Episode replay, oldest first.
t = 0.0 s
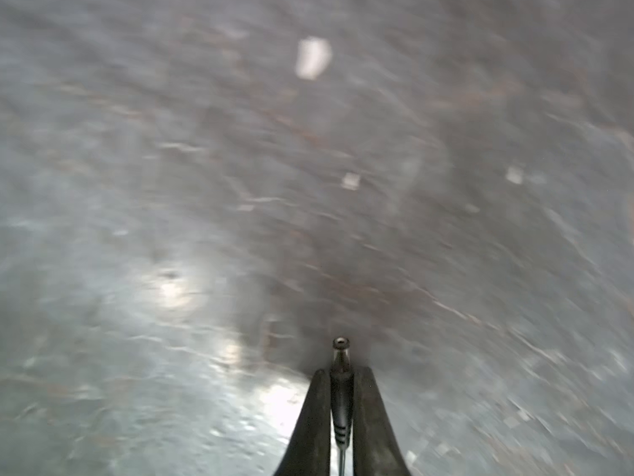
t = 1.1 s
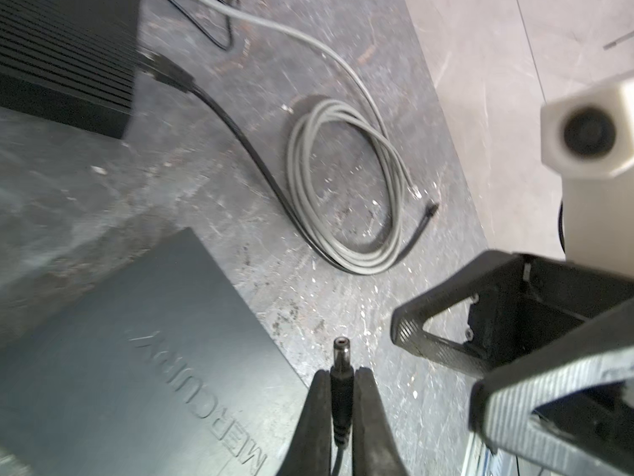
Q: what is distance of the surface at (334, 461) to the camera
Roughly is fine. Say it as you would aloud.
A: sixty-six millimetres
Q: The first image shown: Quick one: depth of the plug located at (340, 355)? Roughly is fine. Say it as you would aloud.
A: ninety-eight millimetres
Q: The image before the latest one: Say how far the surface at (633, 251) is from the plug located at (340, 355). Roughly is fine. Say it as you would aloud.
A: one hundred eleven millimetres
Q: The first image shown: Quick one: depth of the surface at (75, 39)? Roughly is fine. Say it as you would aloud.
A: eighty millimetres
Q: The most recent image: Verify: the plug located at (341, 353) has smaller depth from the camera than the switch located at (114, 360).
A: yes
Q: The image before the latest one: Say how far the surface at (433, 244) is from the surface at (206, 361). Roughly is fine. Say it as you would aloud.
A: eighty-four millimetres
